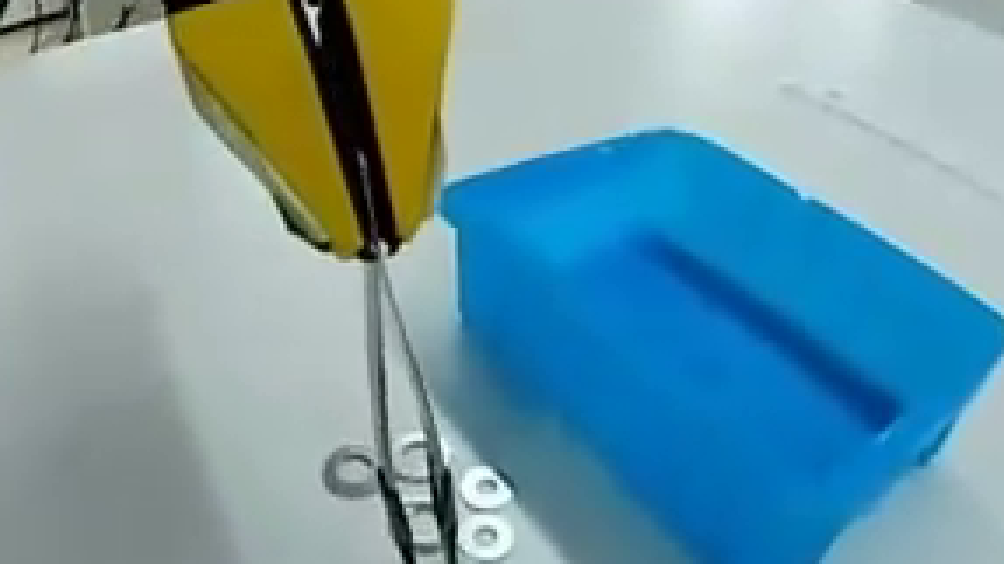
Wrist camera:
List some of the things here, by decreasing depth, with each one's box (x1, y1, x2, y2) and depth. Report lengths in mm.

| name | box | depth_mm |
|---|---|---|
| metal washer | [322, 445, 378, 501] | 219 |
| metal washer | [458, 466, 514, 511] | 214 |

